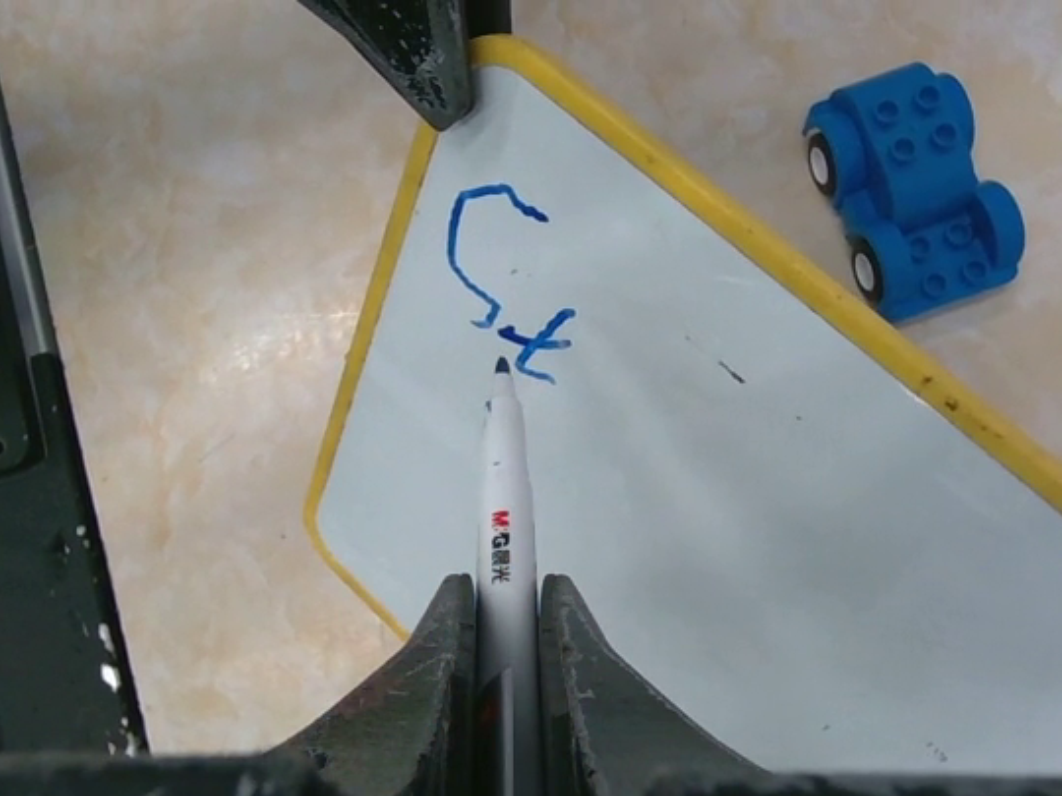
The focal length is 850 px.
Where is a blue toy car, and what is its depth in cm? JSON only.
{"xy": [935, 225], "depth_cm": 33.0}
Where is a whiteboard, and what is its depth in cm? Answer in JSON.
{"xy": [854, 594], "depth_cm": 19.3}
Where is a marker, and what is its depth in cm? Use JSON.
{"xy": [506, 570], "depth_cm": 13.8}
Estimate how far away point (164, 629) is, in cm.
35.7
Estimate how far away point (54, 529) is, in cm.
36.5
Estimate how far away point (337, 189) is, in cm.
37.5
